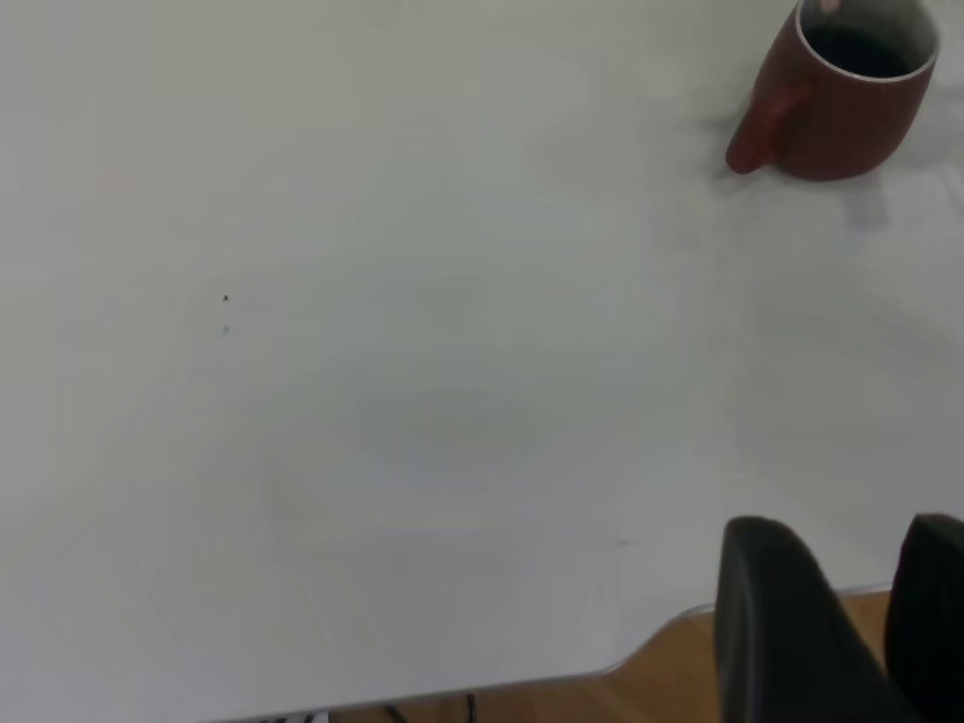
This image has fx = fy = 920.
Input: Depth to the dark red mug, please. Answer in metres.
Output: 0.495 metres
